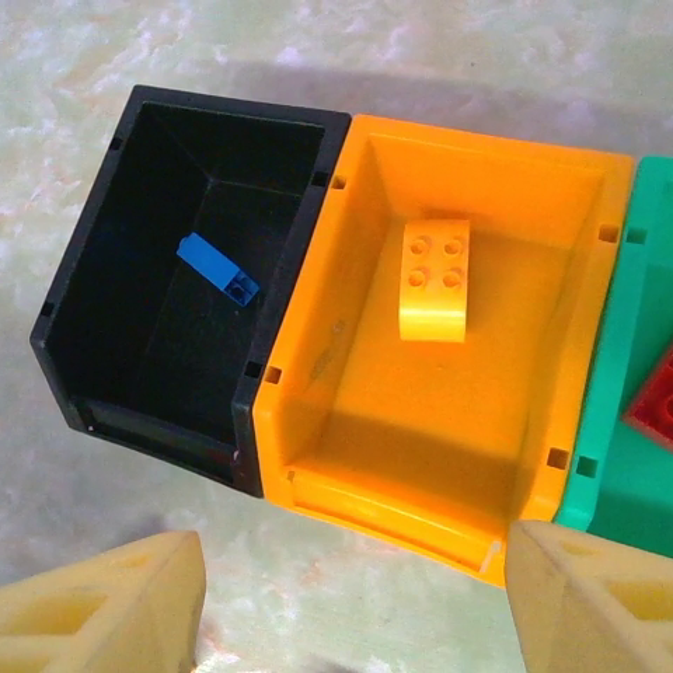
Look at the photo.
If you push the yellow brick near (433, 278) sideways from its right side, as seen from the camera, does it move away from the gripper or toward the gripper? toward the gripper
Looking at this photo's reflection in a mirror, which side of the picture is the black bin near (101, 267) on, left or right? right
